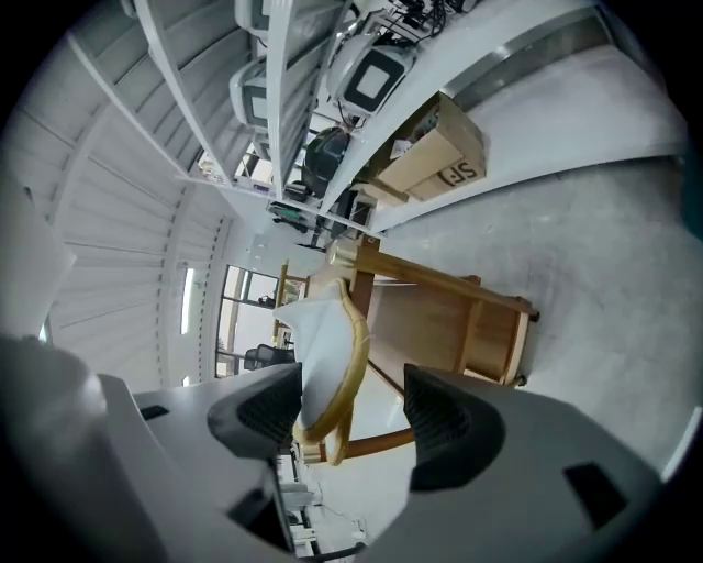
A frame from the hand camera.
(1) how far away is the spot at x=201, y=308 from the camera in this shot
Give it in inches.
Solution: About 135.5 in.
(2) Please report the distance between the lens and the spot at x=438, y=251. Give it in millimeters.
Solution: The depth is 922 mm.
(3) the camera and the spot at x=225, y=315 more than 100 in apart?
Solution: Yes
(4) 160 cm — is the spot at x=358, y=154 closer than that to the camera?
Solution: Yes
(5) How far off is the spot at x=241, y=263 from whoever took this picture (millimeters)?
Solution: Estimated at 3850 mm.
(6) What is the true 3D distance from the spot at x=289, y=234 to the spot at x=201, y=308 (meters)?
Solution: ~3.036 m
